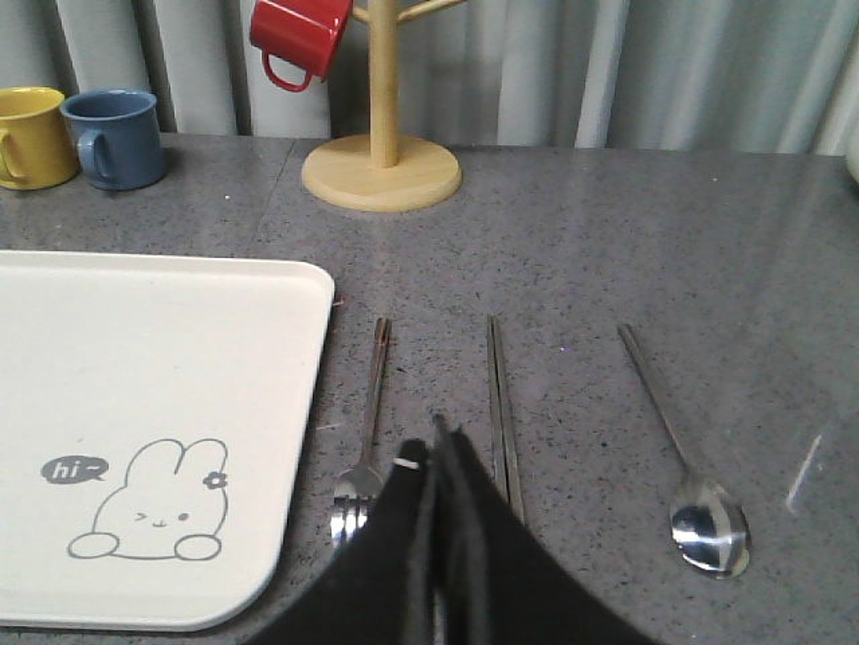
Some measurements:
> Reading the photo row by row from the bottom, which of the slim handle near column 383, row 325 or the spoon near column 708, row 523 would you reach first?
the spoon
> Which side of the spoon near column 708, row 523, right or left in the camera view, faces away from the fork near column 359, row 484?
right
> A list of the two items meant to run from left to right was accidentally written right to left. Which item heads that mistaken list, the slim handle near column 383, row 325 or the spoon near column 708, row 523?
the spoon
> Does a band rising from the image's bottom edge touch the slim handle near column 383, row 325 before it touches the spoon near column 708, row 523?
no
